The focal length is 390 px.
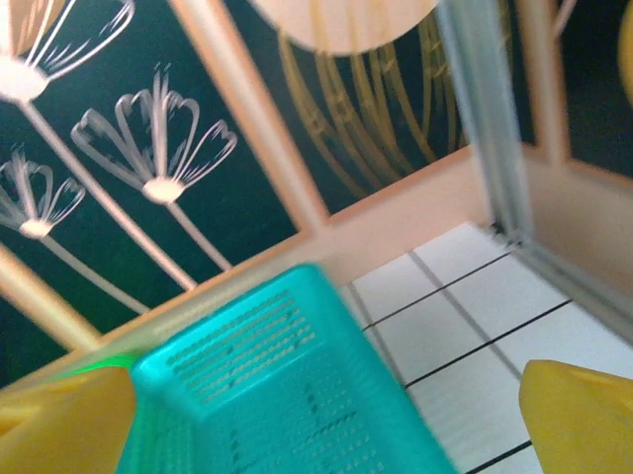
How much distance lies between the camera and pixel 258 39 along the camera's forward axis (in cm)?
40.3

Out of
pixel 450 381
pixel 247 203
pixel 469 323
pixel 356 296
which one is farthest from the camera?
pixel 356 296

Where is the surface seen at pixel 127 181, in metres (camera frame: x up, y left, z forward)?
(0.068, 0.214, 0.440)

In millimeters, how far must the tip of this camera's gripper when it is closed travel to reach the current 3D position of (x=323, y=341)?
413

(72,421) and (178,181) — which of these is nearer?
(72,421)

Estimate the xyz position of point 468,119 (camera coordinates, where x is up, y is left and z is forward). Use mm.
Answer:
(154, -193, 493)

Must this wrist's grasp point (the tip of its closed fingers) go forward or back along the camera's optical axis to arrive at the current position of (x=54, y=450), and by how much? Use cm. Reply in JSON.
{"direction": "back", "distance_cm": 2.5}

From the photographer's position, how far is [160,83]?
1.319 feet

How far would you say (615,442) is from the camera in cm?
6.5

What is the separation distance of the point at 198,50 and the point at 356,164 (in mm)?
220

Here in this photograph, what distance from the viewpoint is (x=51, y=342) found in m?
0.513

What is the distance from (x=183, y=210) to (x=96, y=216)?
0.320ft

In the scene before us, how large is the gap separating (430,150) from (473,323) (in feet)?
0.735

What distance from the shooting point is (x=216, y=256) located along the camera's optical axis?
20.04 inches

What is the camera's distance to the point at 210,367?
0.470 metres

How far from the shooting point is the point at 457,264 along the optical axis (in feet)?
1.671

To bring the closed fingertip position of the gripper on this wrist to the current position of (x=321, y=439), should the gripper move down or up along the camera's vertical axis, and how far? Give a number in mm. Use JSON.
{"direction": "down", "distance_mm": 167}

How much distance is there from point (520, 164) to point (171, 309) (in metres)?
0.496

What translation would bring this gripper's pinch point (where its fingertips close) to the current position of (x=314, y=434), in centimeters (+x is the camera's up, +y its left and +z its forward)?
(-16.6, 0.4, 30.8)

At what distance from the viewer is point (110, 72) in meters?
0.388

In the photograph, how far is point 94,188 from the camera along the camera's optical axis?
1.430 feet

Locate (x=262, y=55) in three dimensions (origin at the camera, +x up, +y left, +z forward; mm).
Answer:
(196, 57, 411)

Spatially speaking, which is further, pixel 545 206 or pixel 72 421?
pixel 545 206

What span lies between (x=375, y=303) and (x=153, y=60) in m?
0.380

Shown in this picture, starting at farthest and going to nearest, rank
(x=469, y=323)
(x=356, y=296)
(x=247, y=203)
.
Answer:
(x=356, y=296) > (x=247, y=203) > (x=469, y=323)

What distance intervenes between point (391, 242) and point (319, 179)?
0.146 m

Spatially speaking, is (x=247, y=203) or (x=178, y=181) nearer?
(x=178, y=181)
